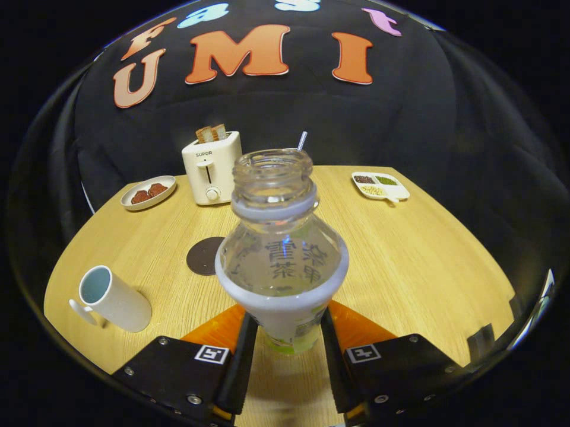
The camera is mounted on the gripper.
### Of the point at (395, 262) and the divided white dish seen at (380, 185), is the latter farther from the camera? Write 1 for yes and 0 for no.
1

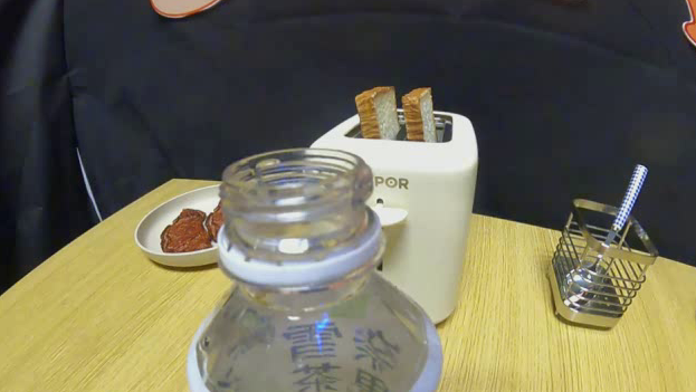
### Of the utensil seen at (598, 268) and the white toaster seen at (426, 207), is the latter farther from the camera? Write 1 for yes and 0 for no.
0

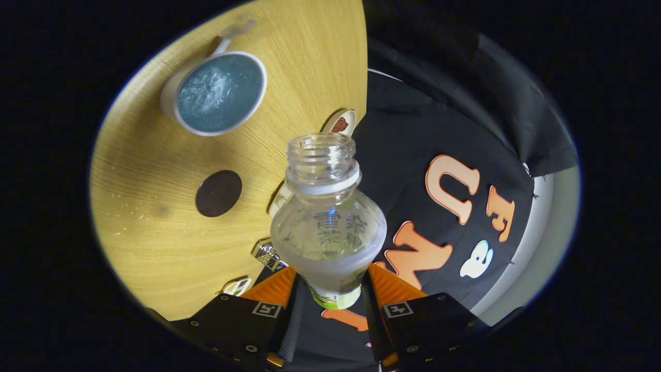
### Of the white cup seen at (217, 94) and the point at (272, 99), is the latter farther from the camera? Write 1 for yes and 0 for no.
1

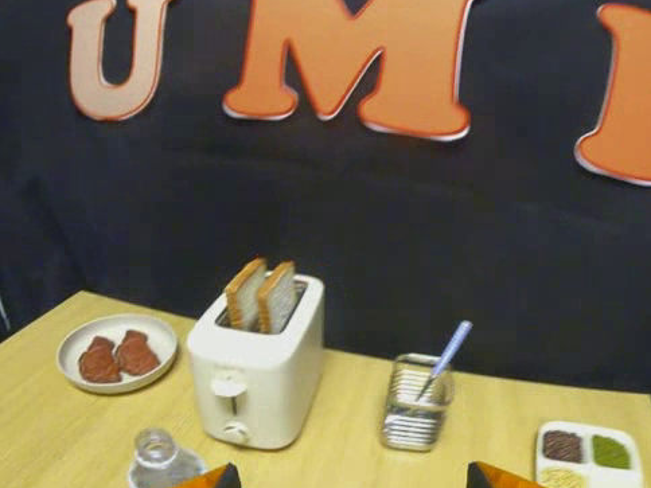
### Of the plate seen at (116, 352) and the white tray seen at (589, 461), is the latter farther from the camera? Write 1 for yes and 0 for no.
0

